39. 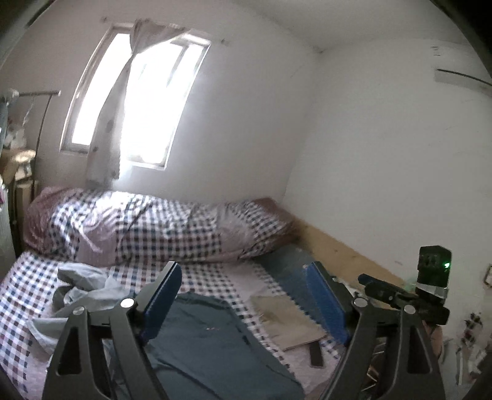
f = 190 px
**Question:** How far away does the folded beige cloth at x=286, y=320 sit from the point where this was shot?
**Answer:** 0.833 meters

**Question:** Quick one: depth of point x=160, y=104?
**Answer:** 1.228 meters

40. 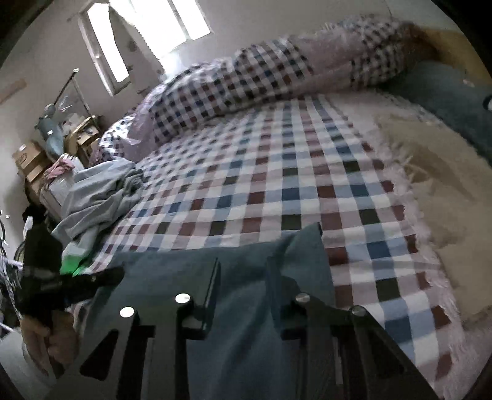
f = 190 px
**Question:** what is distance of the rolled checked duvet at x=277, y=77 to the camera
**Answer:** 0.514 meters

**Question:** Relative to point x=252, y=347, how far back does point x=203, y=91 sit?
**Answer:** 0.468 meters

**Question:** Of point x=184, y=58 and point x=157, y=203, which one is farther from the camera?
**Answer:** Point x=184, y=58

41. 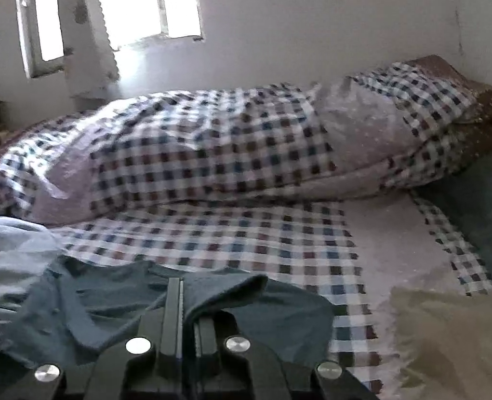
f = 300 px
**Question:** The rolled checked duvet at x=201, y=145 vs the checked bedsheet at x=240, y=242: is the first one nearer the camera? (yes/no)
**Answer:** No

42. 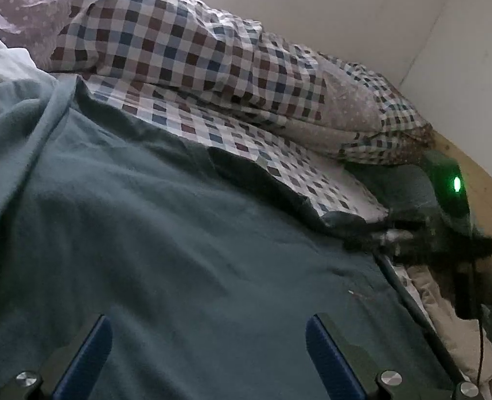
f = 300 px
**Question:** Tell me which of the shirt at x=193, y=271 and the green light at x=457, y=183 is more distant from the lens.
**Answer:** The green light

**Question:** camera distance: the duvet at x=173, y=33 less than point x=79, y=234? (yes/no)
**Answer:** No

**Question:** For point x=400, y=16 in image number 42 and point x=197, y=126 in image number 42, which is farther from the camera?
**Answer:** Point x=400, y=16 in image number 42

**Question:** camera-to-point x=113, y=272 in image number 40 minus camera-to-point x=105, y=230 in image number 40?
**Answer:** -0.186 meters

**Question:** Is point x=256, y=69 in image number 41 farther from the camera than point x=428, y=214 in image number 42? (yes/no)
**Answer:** Yes

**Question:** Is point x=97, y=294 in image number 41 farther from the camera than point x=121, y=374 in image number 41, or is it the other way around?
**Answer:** Point x=97, y=294 in image number 41

